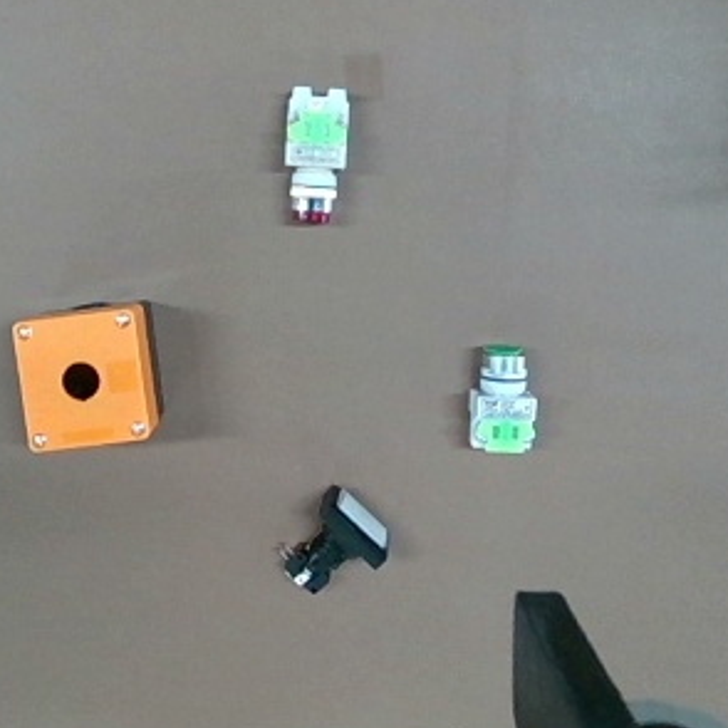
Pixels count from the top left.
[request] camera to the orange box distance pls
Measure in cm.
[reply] 55.5 cm
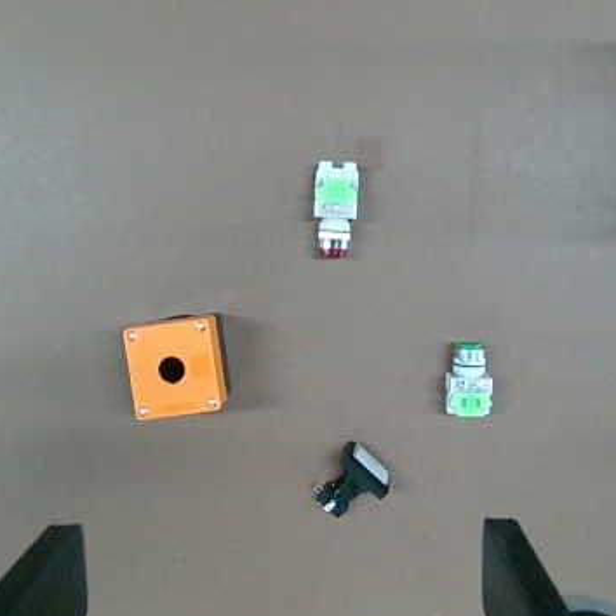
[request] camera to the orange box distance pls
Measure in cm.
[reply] 55.5 cm
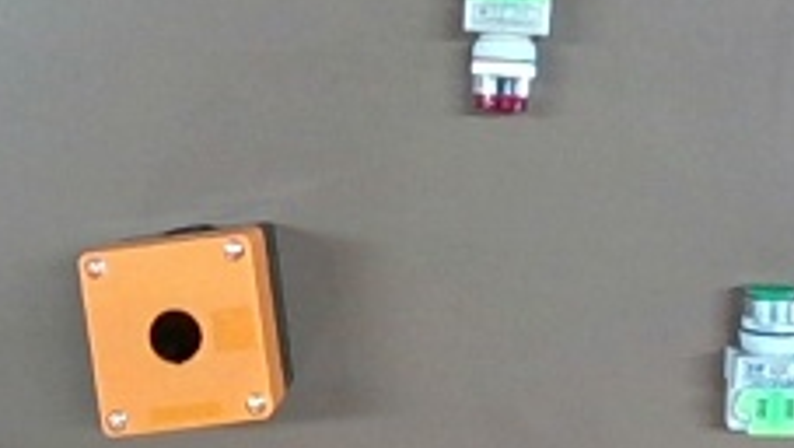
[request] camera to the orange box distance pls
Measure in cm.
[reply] 55.4 cm
